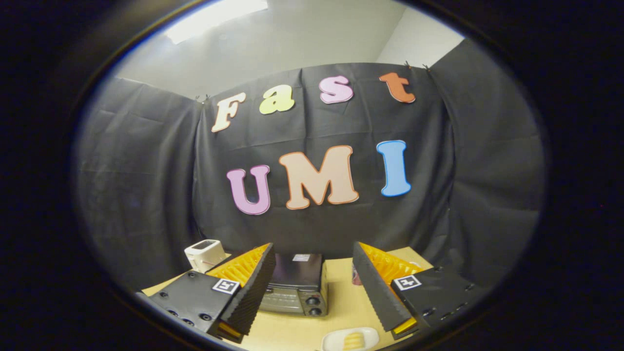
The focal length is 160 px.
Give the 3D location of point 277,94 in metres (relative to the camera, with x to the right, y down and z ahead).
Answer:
(-0.230, -0.599, 0.805)

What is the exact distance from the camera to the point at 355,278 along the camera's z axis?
479 mm

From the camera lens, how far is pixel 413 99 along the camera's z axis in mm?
667

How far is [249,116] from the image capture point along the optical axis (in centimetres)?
83.2

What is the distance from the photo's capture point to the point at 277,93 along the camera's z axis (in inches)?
31.75

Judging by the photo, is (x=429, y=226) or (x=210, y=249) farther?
(x=429, y=226)

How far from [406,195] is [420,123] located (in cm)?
45.7

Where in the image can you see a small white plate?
(336,337)

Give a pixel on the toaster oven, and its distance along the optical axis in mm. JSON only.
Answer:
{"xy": [295, 287], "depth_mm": 293}

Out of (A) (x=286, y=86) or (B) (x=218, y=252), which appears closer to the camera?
(B) (x=218, y=252)

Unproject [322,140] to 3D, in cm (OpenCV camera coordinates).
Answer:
(3.2, -23.1, 75.8)

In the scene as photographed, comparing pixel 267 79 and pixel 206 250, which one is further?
pixel 267 79

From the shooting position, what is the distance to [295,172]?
0.78m

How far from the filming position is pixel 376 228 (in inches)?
28.58

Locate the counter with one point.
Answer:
(343,302)

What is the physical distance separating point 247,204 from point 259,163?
27.6cm

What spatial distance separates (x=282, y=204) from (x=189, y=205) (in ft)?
2.23

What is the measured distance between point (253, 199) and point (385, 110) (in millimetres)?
894

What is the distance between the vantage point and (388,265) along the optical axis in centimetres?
9.1

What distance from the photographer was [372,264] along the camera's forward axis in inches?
3.70
